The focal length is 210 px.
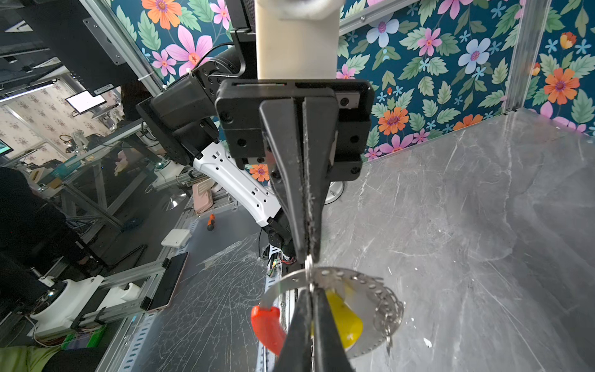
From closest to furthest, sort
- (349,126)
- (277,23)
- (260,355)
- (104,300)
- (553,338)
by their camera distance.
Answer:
(277,23) → (349,126) → (553,338) → (260,355) → (104,300)

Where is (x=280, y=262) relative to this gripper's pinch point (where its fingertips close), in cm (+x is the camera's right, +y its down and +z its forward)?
(-7.9, 15.0, 44.8)

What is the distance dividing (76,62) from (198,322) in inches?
29.25

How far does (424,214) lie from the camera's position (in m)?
0.512

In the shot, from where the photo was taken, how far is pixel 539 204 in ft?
1.426

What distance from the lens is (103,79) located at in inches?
24.68

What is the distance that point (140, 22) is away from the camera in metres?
0.523

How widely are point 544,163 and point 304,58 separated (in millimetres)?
670

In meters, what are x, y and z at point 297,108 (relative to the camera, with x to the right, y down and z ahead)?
(-0.008, -0.038, 0.120)

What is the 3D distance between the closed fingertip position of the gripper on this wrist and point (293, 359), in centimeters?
3.7

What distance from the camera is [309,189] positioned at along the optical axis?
99 millimetres

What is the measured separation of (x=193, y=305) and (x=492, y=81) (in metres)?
1.083

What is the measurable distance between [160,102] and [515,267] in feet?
2.144

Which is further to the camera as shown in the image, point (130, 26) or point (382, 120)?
point (382, 120)

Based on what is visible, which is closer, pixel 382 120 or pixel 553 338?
pixel 553 338

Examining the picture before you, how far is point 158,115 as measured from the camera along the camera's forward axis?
0.350 m

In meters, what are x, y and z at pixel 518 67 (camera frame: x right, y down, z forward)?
(0.619, -0.317, 0.626)

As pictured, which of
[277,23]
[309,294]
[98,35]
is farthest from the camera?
[98,35]

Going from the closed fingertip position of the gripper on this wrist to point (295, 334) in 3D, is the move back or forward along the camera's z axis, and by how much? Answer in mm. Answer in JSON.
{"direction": "back", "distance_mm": 28}

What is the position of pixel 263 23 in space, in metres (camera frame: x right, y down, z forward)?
(-0.025, -0.077, 0.110)

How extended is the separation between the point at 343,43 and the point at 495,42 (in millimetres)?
445

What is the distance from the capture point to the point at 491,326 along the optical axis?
0.332 meters

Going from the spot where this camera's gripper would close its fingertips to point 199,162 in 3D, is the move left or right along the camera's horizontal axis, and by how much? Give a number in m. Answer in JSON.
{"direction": "left", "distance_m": 0.221}

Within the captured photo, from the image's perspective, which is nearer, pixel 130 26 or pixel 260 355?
pixel 260 355

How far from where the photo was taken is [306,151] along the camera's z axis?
4.19 inches

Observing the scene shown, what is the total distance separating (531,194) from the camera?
455 mm

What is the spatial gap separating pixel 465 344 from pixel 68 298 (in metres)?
1.049
